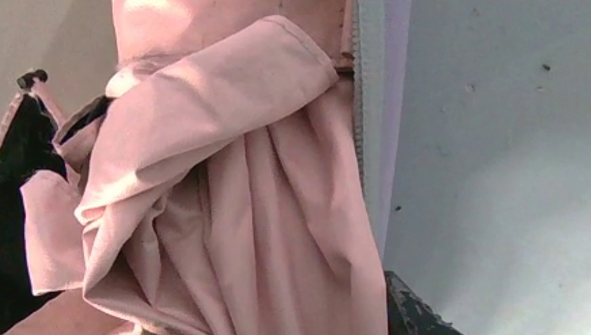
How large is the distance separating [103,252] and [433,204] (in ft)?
0.316

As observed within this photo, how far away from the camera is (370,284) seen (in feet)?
0.325

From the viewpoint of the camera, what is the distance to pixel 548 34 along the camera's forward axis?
139mm

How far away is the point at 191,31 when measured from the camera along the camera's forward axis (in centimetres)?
10.5

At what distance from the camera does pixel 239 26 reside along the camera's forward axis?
10.5 cm

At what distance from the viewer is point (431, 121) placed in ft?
0.513

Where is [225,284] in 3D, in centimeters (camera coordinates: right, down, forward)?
(-1.2, 1.9, 9.6)

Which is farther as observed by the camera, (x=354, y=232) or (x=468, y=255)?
(x=468, y=255)

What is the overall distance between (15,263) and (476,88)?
0.120 metres

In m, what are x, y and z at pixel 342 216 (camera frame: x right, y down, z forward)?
(0.008, 0.008, 0.099)

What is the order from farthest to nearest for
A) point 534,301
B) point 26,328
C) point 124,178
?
point 534,301 > point 26,328 > point 124,178

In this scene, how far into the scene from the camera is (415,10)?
0.154 m

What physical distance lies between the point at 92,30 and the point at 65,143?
0.086 m

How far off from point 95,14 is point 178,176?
0.114 metres

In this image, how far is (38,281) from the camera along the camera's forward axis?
103 millimetres

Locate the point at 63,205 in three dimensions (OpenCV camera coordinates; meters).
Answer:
(-0.043, 0.007, 0.108)

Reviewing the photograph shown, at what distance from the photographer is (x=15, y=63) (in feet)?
0.607

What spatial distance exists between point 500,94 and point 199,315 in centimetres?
9.5

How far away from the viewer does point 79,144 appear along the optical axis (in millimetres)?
111

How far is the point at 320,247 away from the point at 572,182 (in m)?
0.077

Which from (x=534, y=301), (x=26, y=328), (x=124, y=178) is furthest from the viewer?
(x=534, y=301)

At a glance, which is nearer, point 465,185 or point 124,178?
point 124,178

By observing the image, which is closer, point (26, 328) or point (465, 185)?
point (26, 328)
